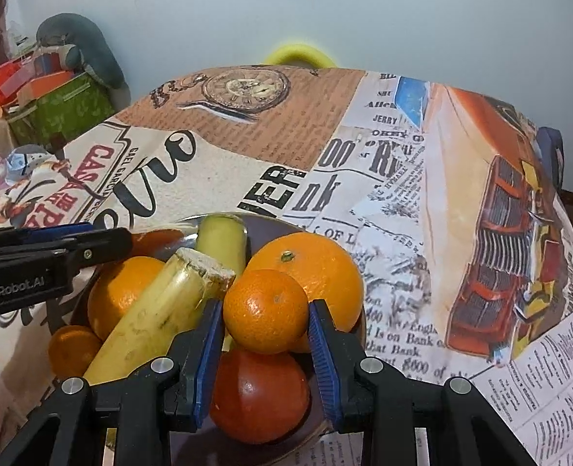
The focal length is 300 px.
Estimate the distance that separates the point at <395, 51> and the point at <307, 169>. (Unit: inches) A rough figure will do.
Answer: approx 38 inches
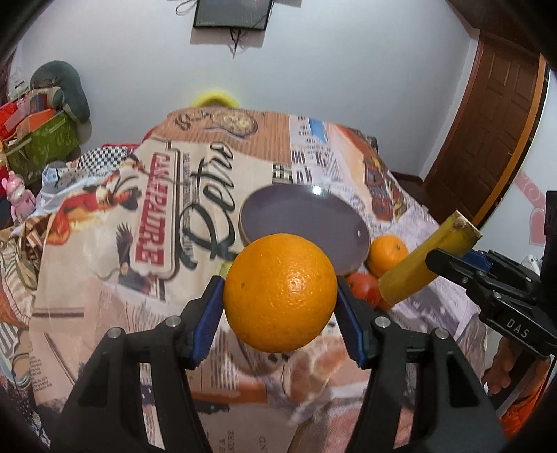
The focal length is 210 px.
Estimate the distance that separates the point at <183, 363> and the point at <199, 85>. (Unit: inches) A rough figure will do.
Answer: approx 53 inches
